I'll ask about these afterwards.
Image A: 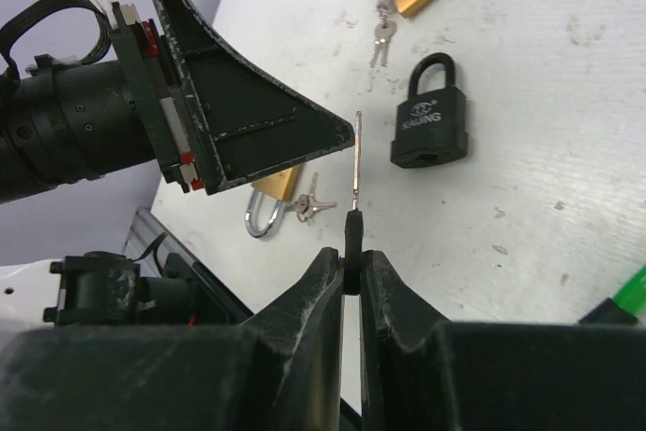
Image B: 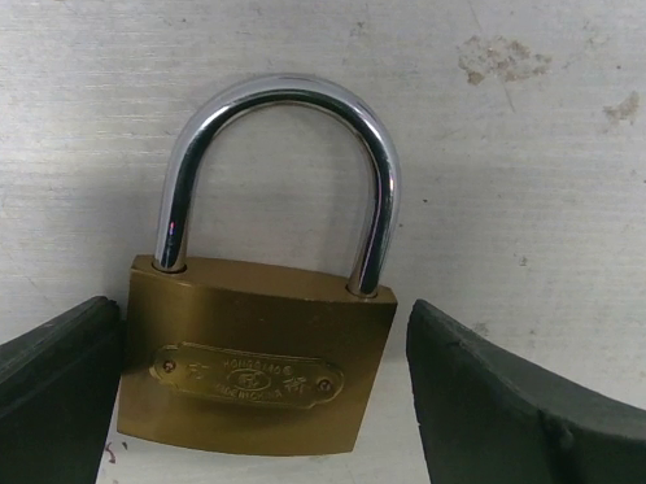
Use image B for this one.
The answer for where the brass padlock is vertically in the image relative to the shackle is down.
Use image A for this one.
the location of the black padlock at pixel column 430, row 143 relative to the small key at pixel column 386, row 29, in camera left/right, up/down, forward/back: 2 cm right, 12 cm down and 9 cm back
